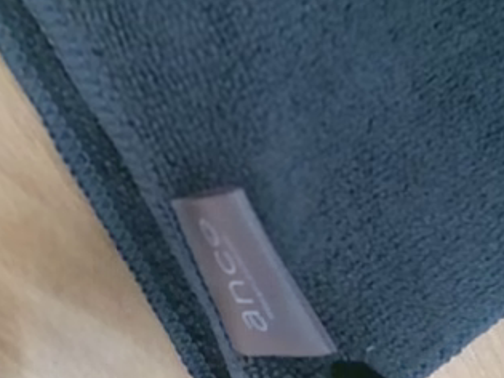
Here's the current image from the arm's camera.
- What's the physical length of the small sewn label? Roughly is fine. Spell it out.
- Four centimetres.
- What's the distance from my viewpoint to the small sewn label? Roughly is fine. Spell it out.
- Thirteen centimetres.
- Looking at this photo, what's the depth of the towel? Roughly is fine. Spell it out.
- Thirteen centimetres.
